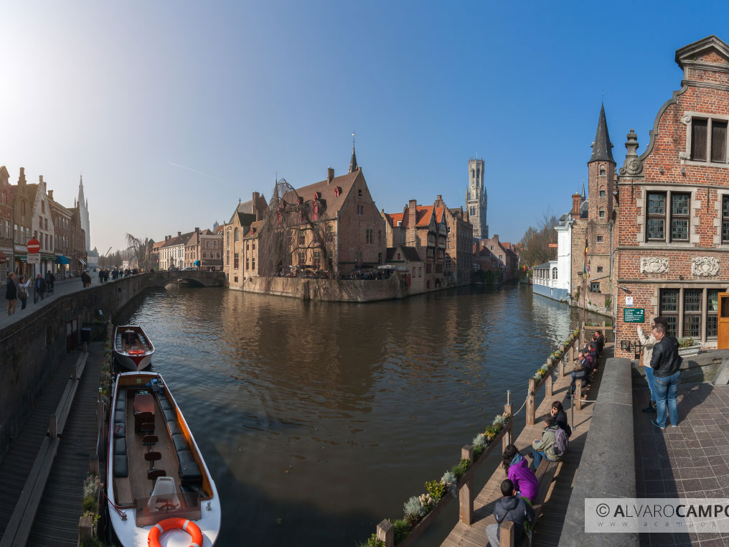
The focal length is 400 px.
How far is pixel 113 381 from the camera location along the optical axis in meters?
12.7

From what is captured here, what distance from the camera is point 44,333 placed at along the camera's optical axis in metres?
14.6

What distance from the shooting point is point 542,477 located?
7.86 m

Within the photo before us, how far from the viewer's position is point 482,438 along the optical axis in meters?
8.31

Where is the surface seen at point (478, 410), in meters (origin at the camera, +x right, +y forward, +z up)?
(3.77, 13.54, -4.59)

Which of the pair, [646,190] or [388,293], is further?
[388,293]

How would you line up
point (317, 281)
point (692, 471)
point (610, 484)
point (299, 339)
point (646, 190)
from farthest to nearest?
point (317, 281), point (299, 339), point (646, 190), point (692, 471), point (610, 484)

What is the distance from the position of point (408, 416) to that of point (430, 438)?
162 centimetres

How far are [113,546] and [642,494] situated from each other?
7936mm

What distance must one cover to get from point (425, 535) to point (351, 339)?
1796 centimetres

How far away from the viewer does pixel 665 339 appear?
7750 millimetres

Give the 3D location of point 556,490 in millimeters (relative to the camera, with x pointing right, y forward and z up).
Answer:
(3429, 7365, -3910)

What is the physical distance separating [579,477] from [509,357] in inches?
654

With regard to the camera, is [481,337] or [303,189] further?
[303,189]

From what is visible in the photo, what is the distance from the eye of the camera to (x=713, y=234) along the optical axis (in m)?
12.9

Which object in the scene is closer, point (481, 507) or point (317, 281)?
point (481, 507)

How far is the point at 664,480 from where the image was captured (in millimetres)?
6151

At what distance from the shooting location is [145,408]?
10.4 m

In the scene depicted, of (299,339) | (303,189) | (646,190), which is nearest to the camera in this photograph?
(646,190)

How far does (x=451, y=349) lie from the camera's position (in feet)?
73.6

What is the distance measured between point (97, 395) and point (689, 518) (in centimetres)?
1570

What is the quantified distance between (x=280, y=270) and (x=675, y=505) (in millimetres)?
41823

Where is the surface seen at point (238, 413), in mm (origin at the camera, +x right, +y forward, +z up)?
(-4286, 13121, -4728)
